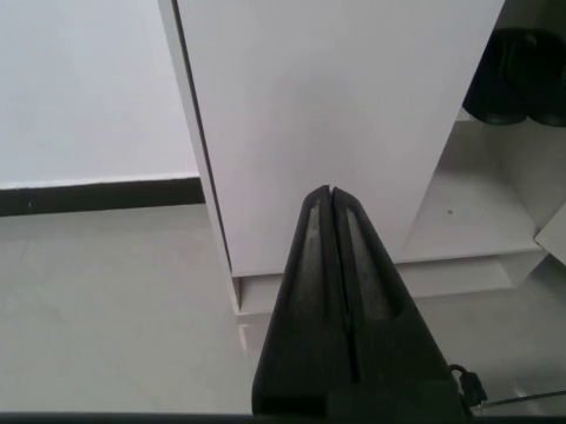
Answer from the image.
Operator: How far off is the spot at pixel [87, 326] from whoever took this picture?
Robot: Maybe 55 centimetres.
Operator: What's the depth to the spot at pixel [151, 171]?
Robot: Around 61 centimetres.
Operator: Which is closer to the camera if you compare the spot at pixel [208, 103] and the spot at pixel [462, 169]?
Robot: The spot at pixel [208, 103].
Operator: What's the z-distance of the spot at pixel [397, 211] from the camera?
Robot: It's 40 centimetres away.
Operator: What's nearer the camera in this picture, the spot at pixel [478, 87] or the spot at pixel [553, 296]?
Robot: Closer: the spot at pixel [478, 87]
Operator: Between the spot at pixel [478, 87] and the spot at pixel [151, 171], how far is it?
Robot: Roughly 47 centimetres in a straight line.
